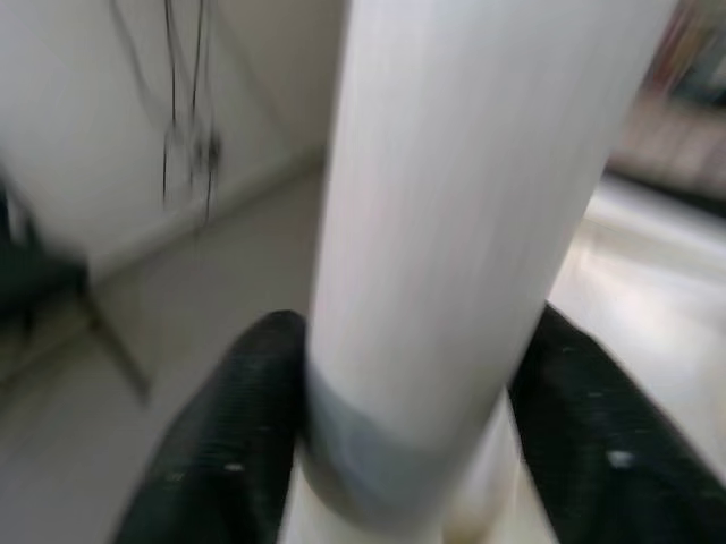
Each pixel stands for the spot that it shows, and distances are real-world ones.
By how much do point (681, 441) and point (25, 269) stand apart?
1052mm

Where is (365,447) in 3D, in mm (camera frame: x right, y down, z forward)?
(0, 28, 73)

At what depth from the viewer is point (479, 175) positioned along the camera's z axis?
5.5 cm

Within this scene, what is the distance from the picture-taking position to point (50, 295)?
0.83m

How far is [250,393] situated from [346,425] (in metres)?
0.02

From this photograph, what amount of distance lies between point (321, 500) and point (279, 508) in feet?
0.07

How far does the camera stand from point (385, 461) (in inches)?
2.90

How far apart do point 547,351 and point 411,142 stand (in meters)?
0.04

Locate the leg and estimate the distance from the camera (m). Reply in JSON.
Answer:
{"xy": [454, 226], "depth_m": 0.056}

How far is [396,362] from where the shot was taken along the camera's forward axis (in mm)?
65

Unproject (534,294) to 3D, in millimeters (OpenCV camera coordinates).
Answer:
(23, 4, 63)

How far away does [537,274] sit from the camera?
0.199 feet

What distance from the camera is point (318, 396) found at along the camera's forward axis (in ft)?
0.24

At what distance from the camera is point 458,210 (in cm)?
5.6

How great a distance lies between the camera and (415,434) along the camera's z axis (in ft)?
0.23

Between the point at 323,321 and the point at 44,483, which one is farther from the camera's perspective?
the point at 44,483

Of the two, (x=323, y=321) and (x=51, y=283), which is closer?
(x=323, y=321)
